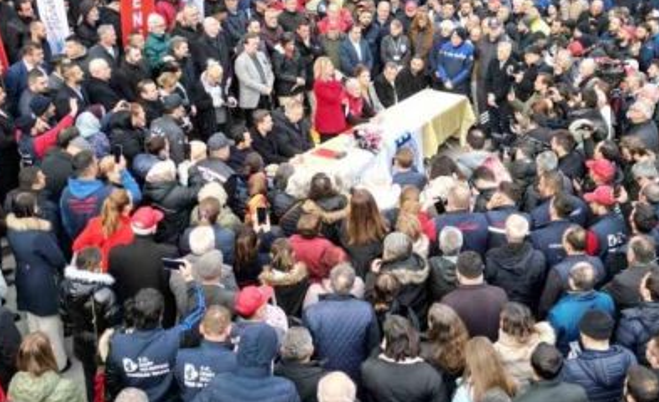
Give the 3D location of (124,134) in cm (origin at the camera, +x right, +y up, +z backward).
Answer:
(-185, 61, -765)

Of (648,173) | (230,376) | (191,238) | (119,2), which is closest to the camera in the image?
(230,376)

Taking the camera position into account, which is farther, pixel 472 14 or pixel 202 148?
pixel 472 14

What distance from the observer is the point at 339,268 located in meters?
5.11

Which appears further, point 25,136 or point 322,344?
point 25,136

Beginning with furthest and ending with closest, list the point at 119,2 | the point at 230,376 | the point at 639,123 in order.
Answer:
the point at 119,2
the point at 639,123
the point at 230,376

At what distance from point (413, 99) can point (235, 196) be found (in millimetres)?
4443

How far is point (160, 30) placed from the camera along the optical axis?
394 inches

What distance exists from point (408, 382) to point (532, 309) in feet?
5.89

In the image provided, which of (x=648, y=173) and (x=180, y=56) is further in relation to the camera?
(x=180, y=56)

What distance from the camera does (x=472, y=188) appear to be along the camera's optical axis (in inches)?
298

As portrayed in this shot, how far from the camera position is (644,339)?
5.01m

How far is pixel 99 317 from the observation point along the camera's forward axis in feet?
17.7

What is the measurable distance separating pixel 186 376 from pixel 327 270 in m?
1.44

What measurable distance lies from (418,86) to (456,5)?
2.85 m

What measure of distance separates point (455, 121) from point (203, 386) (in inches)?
279

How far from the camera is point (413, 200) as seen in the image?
6303 millimetres

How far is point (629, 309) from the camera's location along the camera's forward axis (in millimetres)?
5156

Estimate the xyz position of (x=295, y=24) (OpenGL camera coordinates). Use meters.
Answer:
(-0.46, 2.42, -11.26)

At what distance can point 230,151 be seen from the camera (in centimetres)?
819

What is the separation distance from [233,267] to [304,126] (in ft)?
11.5

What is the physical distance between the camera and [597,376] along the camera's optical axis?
462 centimetres

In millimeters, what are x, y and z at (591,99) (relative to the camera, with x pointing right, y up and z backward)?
(2826, 1094, -8770)
